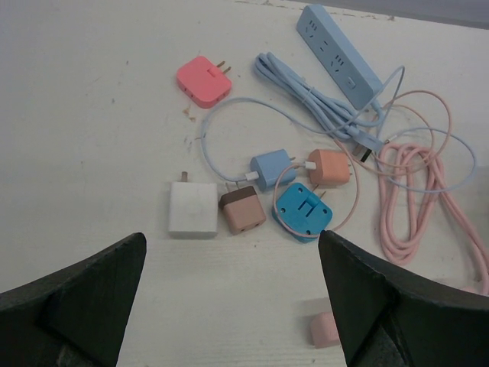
Let me know the depth of the white plug seen at <192, 200>. In inches, please.
Approx. 12.7 in
Let's figure out how wide the white plug seen at <192, 200> is. In inches, please.
Approx. 2.0 in
